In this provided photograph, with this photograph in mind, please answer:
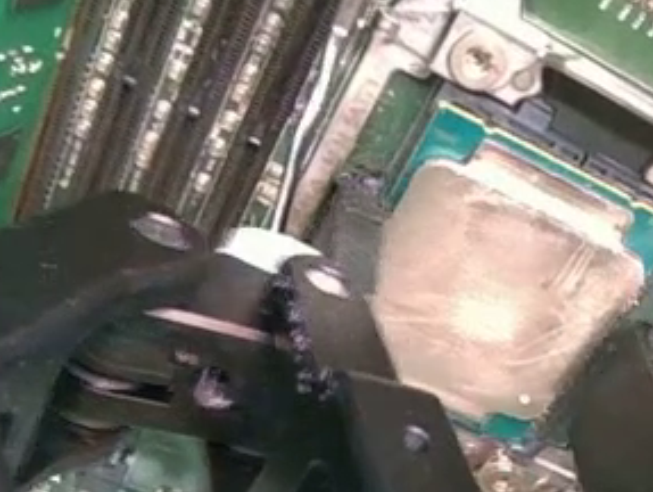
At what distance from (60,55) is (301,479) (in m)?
0.080

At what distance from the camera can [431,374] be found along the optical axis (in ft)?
0.502

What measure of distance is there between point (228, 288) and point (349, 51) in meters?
0.048

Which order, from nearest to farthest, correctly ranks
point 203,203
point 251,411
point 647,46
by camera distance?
point 251,411
point 647,46
point 203,203

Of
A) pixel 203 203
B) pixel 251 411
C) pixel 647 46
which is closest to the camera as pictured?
pixel 251 411

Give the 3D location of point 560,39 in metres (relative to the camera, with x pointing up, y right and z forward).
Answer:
(0.031, 0.035, 0.137)

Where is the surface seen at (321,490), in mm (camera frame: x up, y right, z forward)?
(-24, 0, 88)

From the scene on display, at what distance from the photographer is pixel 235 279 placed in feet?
0.371

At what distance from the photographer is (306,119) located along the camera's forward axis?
0.146 meters

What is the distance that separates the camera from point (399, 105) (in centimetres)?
14.3

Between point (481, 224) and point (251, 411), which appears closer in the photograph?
point (251, 411)

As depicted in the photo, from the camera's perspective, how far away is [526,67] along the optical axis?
13.5cm

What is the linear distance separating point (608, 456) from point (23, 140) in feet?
0.330

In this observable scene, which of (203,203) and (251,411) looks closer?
(251,411)

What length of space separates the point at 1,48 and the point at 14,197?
0.035 meters

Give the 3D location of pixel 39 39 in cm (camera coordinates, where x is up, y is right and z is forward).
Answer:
(2.8, -3.9, 13.3)

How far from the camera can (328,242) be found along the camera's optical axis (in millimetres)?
138

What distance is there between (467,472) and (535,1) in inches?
3.08

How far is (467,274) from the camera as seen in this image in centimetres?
14.4

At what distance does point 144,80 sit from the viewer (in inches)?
5.73

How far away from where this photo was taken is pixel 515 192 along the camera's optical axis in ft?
0.453
